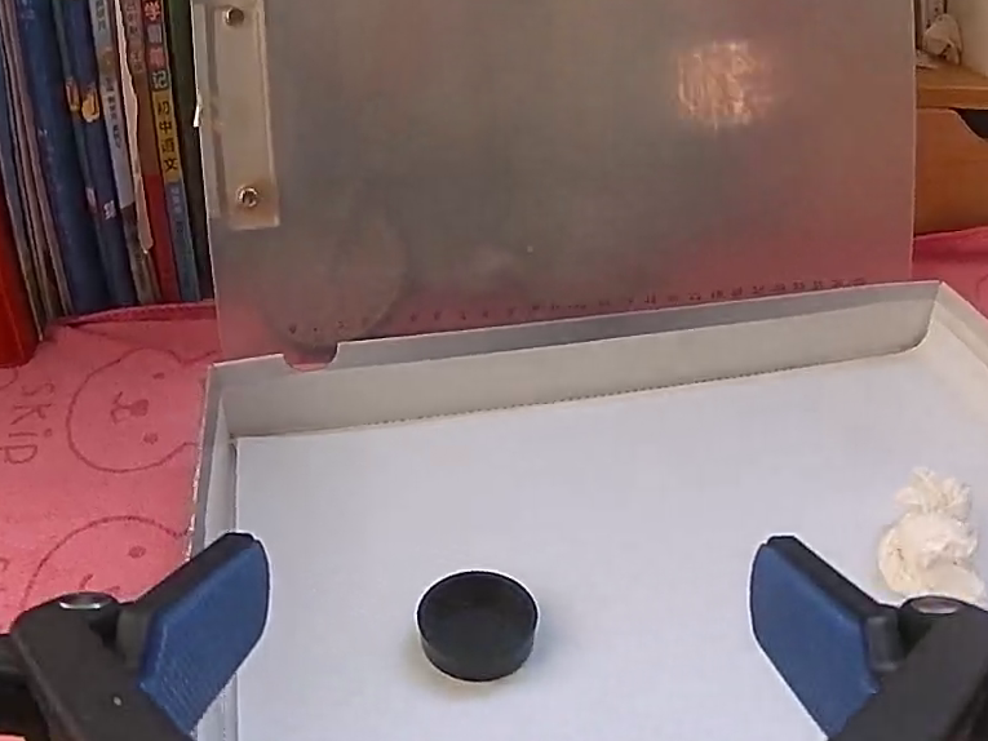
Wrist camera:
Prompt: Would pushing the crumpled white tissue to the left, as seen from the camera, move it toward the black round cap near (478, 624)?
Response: yes

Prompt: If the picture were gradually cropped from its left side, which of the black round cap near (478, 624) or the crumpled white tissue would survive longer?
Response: the crumpled white tissue

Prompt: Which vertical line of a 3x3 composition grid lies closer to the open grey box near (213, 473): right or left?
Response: left

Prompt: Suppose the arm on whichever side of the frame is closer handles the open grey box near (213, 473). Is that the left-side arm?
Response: yes

